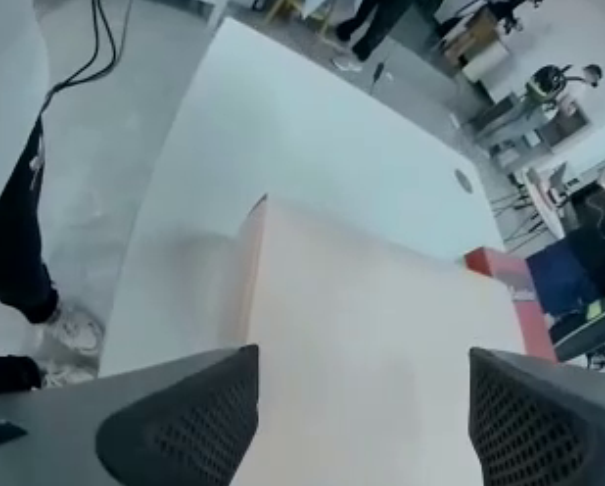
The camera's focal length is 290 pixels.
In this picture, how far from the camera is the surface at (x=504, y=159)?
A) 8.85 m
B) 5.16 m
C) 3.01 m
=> C
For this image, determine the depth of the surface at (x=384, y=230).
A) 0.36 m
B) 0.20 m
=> A
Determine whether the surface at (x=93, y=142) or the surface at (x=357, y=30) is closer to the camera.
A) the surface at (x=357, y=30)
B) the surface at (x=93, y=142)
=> B
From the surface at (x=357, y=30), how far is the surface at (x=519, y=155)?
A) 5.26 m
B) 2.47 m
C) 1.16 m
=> B
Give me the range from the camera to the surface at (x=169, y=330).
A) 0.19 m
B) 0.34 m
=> A
